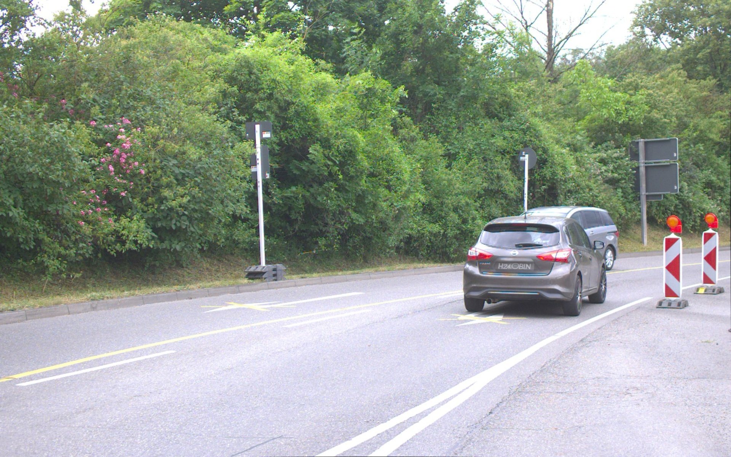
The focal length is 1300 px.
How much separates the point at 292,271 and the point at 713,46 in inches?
1370

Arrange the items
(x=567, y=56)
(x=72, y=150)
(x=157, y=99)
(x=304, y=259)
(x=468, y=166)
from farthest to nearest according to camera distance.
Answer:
(x=567, y=56)
(x=468, y=166)
(x=304, y=259)
(x=157, y=99)
(x=72, y=150)

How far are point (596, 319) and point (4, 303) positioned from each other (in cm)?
903

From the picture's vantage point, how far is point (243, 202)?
83.5 feet

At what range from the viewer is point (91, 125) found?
22071 millimetres

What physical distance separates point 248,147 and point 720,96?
2958cm

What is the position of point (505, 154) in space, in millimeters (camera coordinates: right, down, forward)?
(3924, -1908, 36095)

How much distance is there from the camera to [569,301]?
19113 mm

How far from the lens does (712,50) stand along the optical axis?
180 feet

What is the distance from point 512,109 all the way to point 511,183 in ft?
11.2

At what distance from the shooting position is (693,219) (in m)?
46.7

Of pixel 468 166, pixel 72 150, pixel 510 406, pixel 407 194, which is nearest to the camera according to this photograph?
pixel 510 406

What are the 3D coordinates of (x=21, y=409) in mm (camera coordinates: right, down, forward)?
(-2744, 1479, 10471)

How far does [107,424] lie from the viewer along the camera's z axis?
966 centimetres

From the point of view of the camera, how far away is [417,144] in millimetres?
34088

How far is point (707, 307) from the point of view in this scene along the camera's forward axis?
72.3 ft

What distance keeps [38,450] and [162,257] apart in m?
15.6

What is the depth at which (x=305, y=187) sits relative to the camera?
93.2 ft

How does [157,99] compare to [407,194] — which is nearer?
[157,99]

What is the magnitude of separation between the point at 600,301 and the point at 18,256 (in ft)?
32.7

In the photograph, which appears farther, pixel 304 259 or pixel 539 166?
pixel 539 166

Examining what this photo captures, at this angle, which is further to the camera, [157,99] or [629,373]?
[157,99]

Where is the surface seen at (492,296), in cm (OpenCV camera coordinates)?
(192, 107, 1934)
